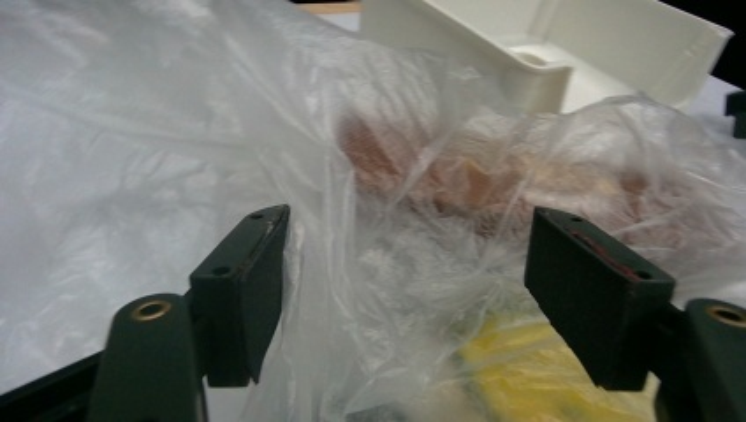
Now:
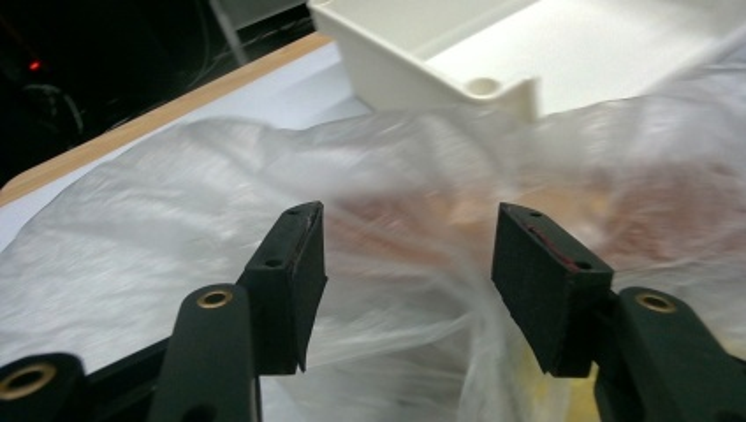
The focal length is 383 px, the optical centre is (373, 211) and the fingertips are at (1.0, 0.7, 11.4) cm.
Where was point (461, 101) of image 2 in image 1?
[514, 66]
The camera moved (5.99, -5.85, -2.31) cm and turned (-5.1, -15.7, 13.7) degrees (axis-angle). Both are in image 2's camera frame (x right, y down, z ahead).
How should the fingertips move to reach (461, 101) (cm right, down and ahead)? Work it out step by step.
Same point in image 1: (514, 66)
Lens distortion: small
With the camera's turn undone = (514, 66) rotated by (5.1, 15.7, -13.7) degrees = (606, -49)
Parallax in y = -49 - 101 = -150 px
Pixels from centre = -49 - 211 = -260 px
Depth = (focal length * move down - pixels from centre * move ahead) / parallax = (383 * (-5.85) - (-260) * (-2.31)) / (-150) = (-2240.55 - 600.6) / (-150) = -2841.15 / (-150) = 18.9 cm
Right of the camera = (x - centre x) * depth / focal length = (461 - 373) * 18.9 / 383 = 4.3 cm
Down from the camera = (y - centre y) * depth / focal length = (101 - 211) * 18.9 / 383 = -5.4 cm
From the fingertips = (right, down, depth) - fingertips = (4.3, -5.4, 18.9) - (1.0, 0.7, 11.4) = (3.3, -6.1, 7.5) cm
Between the fingers? no
